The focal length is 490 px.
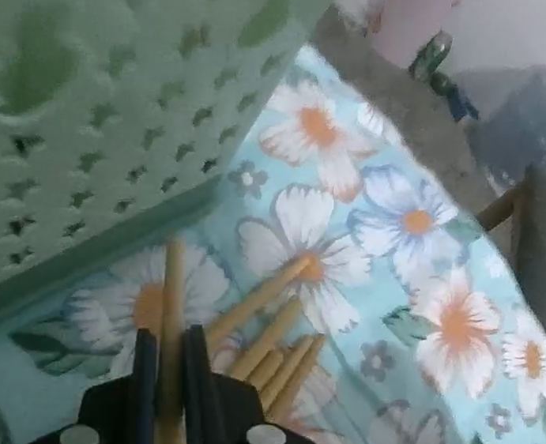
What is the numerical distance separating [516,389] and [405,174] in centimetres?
12.1

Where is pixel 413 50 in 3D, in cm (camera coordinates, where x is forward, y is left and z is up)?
(140.4, -45.6, 52.1)

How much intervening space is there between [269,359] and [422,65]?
1.437 metres

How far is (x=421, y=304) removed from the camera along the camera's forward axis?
20.1cm

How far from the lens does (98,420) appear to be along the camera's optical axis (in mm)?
82

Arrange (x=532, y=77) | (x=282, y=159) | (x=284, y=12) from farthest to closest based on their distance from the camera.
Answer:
1. (x=532, y=77)
2. (x=282, y=159)
3. (x=284, y=12)

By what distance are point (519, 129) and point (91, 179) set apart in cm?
143.4

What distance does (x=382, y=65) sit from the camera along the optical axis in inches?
54.24

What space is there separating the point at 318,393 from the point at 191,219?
0.247 ft

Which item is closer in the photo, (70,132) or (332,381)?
(70,132)

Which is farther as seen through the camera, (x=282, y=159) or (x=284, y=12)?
(x=282, y=159)

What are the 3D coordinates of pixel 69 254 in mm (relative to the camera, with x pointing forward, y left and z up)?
(139, 62, -10)

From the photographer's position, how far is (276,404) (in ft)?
0.480

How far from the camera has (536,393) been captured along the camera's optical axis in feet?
0.713

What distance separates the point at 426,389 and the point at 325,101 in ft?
0.457

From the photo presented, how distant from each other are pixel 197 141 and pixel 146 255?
0.042 m

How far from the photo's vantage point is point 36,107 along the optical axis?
0.267 feet

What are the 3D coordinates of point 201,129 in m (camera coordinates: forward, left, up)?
(0.141, 0.021, 0.027)

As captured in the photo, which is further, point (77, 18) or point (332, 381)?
point (332, 381)

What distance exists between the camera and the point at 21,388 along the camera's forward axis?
11.5 cm

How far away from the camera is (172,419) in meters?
0.103

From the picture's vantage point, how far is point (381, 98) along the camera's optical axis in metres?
1.261

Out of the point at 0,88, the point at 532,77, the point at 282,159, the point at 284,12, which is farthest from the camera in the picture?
the point at 532,77
